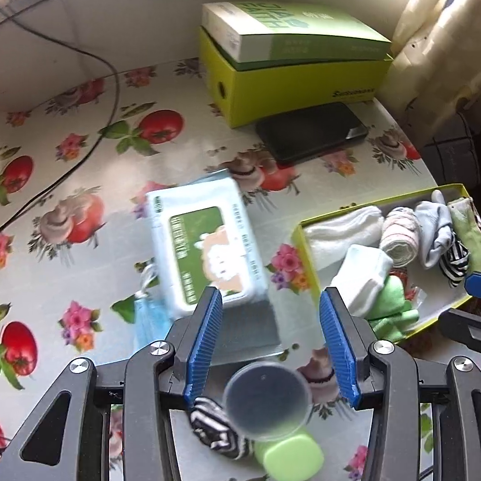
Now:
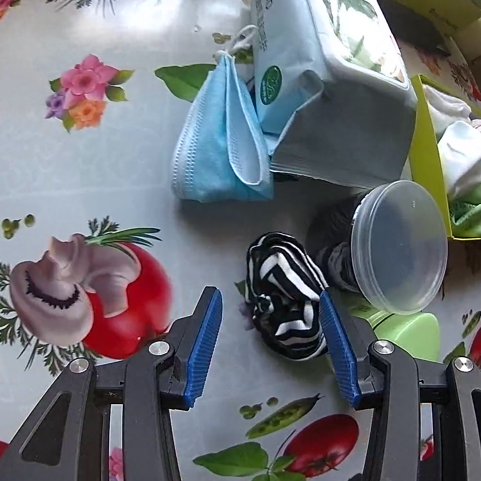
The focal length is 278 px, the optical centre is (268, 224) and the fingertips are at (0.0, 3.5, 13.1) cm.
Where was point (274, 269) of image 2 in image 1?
[197, 418]
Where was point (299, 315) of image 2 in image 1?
[219, 438]
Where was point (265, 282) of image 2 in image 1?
[195, 423]
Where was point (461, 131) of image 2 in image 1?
[354, 255]
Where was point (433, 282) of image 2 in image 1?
[307, 413]
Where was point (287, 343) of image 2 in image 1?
[220, 451]
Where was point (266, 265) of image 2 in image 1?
[193, 416]
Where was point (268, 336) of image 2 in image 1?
[210, 448]
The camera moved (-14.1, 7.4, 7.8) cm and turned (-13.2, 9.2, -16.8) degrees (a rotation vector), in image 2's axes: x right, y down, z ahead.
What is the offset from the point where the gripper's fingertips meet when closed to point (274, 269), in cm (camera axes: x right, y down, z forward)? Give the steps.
Match in image 1: (197, 418)
Lens distortion: too large to triangulate
Depth ≈ 13.6 cm
Right of the camera = (x - centre x) · depth / focal length = (274 - 268) · 13.6 / 278 = 0.3 cm
Down from the camera = (y - centre y) · depth / focal length = (269 - 224) · 13.6 / 278 = 2.2 cm
Offset = (right, down, depth) - fingertips = (0.3, 2.2, 13.6) - (0.0, 3.5, 13.1) = (0.3, -1.3, 0.5) cm
Would closing now pinch that exact spot? maybe
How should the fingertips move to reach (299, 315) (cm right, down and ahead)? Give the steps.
Match in image 1: (219, 438)
Lens distortion: too large to triangulate
Depth ≈ 13.9 cm
Right of the camera ≈ 1.6 cm
Down from the camera ≈ 4.7 cm
Offset = (right, down, depth) - fingertips = (1.6, 4.7, 13.9) - (0.0, 3.5, 13.1) = (1.6, 1.2, 0.8) cm
Would closing now pinch that exact spot? maybe
